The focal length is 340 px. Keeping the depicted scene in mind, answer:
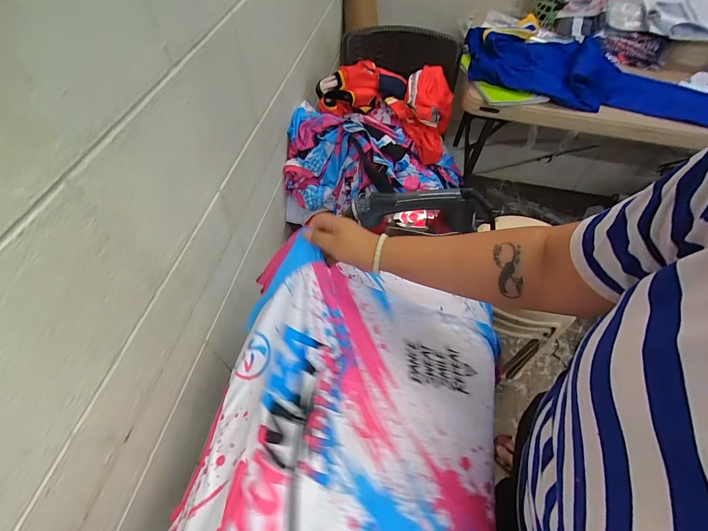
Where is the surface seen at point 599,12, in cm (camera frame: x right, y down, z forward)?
(78.2, -80.7, 109.5)

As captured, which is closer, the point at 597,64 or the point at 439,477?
the point at 439,477

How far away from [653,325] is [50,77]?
0.490 meters

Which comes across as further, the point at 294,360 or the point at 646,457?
the point at 294,360

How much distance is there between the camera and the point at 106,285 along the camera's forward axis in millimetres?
410

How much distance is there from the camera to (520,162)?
1682 millimetres

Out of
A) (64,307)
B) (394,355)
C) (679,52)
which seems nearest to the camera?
(64,307)

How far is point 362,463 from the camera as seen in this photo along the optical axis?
40.5 cm

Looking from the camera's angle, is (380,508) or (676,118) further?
(676,118)

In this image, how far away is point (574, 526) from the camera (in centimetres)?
21.5

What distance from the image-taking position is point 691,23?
101.7cm

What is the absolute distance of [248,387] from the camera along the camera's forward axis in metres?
0.465

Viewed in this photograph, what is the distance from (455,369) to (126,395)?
460 mm

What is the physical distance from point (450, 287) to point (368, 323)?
0.429 ft

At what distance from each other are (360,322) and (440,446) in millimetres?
187

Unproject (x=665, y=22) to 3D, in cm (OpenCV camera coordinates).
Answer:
(91.9, -71.6, 101.4)

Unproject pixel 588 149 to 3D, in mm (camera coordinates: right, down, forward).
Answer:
(1091, -541, 1602)

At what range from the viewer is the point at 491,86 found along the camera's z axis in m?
0.948

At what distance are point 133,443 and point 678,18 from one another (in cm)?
170.3

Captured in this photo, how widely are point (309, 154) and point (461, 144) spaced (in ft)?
3.672

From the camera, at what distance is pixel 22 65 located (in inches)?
10.79

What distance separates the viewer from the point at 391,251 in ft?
1.536

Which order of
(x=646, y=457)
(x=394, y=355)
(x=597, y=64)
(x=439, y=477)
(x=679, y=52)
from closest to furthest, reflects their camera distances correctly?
(x=646, y=457)
(x=439, y=477)
(x=394, y=355)
(x=597, y=64)
(x=679, y=52)
